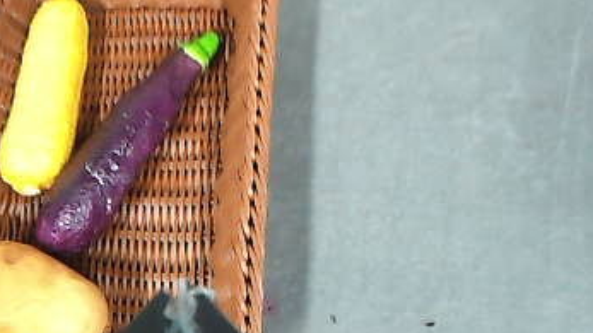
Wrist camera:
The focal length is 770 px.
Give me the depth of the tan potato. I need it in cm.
approximately 40.5 cm
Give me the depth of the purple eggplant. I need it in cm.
approximately 43.9 cm
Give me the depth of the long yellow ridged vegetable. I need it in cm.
approximately 45.8 cm
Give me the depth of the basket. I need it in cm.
approximately 43.2 cm
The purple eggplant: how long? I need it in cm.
approximately 14.7 cm
